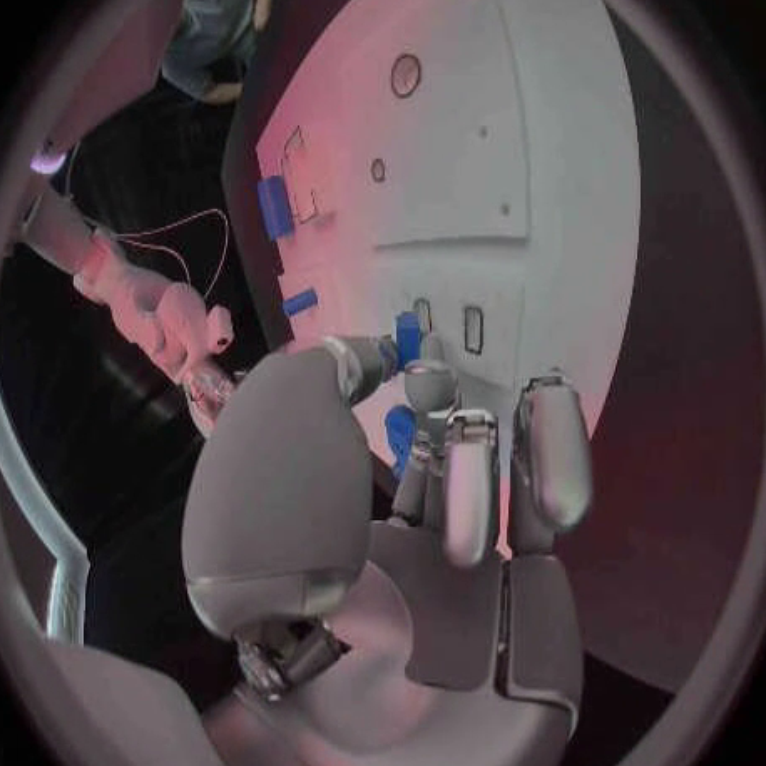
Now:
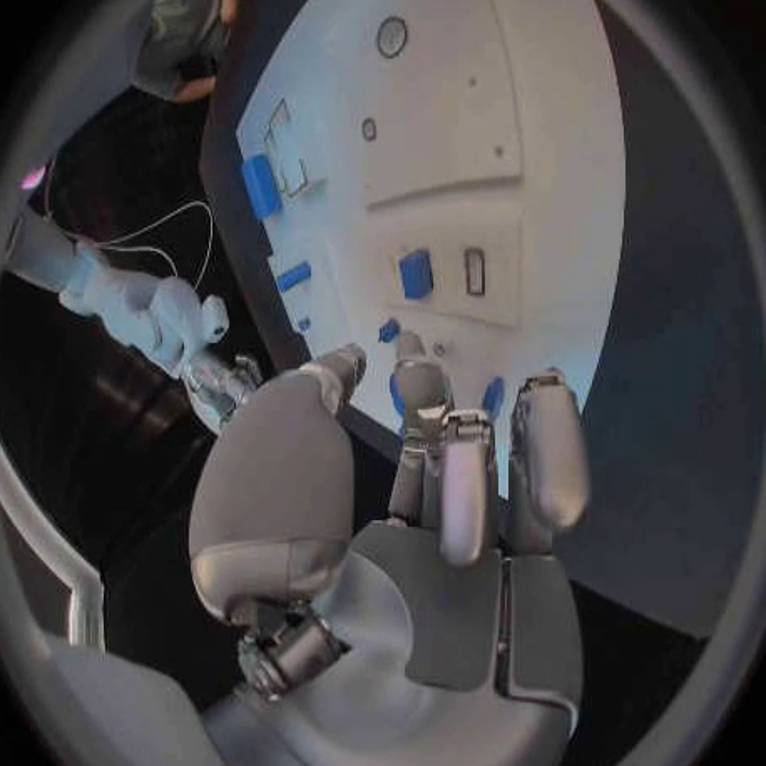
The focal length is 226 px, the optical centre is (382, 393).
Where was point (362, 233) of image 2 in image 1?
[367, 272]
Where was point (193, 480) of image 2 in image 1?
[188, 477]
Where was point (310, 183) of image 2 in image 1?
[320, 214]
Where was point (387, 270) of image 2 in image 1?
[389, 312]
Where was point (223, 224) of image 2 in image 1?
[239, 235]
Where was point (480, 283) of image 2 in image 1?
[478, 341]
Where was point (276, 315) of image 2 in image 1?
[283, 335]
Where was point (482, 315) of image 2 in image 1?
[478, 373]
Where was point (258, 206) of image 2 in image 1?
[271, 226]
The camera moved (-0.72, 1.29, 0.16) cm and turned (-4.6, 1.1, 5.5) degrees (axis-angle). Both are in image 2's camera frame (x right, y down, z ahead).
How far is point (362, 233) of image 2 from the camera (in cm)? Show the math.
Same point in image 1: (367, 272)
Lens distortion: too large to triangulate
Estimated depth ≈ 16.5 cm
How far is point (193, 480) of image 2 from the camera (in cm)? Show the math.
Same point in image 1: (188, 477)
Lens distortion: too large to triangulate
Estimated depth ≈ 83.5 cm
